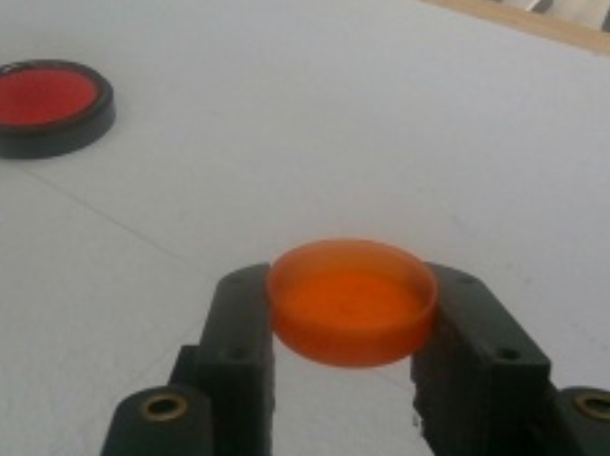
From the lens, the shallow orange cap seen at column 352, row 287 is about 86 millimetres away.
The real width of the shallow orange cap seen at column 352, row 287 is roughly 23 millimetres.
